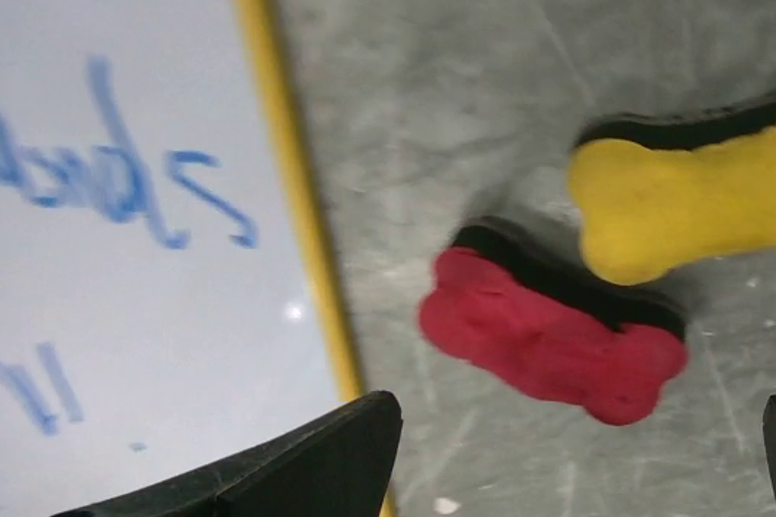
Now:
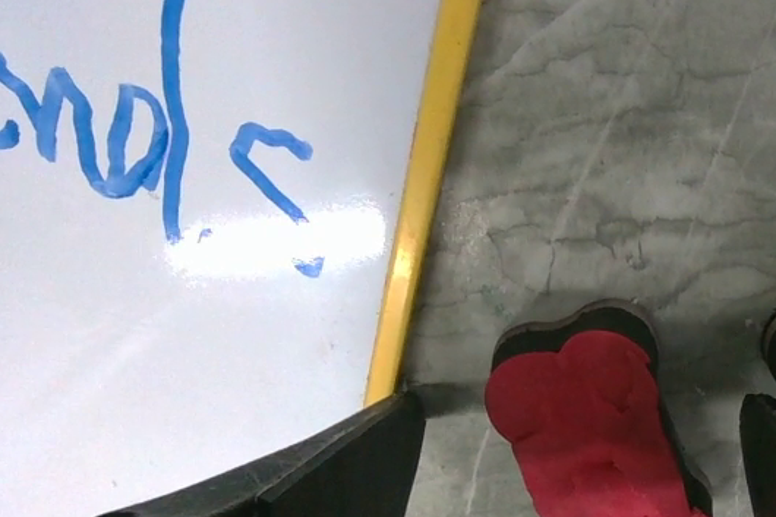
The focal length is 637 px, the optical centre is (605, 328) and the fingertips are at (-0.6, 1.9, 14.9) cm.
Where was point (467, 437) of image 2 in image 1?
[407, 350]
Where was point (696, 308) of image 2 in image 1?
[523, 208]
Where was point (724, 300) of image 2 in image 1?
[540, 197]
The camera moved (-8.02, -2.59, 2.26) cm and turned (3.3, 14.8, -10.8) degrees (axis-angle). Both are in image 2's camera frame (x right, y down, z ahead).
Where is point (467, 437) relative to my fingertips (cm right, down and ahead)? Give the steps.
Same point in image 1: (407, 350)
Lens distortion: small
With the camera's turn undone = (407, 350) rotated by (-3.3, -14.8, 10.8) degrees = (202, 333)
Shift in x = 202 − 467 = -265 px
Pixels from centre = 202 − 605 = -403 px
Depth = (focal length × move right − pixels from centre × move ahead) / shift = (637 × (-8.02) − (-403) × 2.26) / (-265) = (-5108.74 − (-910.78)) / (-265) = -4197.96 / (-265) = 15.8 cm
Right of the camera = (x − centre x) × depth / focal length = (467 − 605) × 15.8 / 637 = -3.4 cm
Down from the camera = (y − centre y) × depth / focal length = (437 − 328) × 15.8 / 637 = 2.7 cm
From the fingertips = (right, down, depth) − fingertips = (-3.4, 2.7, 15.8) − (-0.6, 1.9, 14.9) = (-2.8, 0.8, 0.9) cm
Is that point where the fingertips would close? maybe
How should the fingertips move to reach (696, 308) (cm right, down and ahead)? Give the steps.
Same point in image 1: (523, 208)
Lens distortion: small
With the camera's turn undone = (523, 208) rotated by (-3.3, -14.8, 10.8) degrees = (371, 209)
Shift in x = 371 − 696 = -325 px
Pixels from centre = 371 − 605 = -234 px
Depth = (focal length × move right − pixels from centre × move ahead) / shift = (637 × (-8.02) − (-234) × 2.26) / (-325) = (-5108.74 − (-528.84)) / (-325) = -4579.9 / (-325) = 14.1 cm
Right of the camera = (x − centre x) × depth / focal length = (696 − 605) × 14.1 / 637 = 2.0 cm
Down from the camera = (y − centre y) × depth / focal length = (308 − 328) × 14.1 / 637 = -0.4 cm
From the fingertips = (right, down, depth) − fingertips = (2.0, -0.4, 14.1) − (-0.6, 1.9, 14.9) = (2.6, -2.3, -0.8) cm
Is that point where the fingertips would close? no
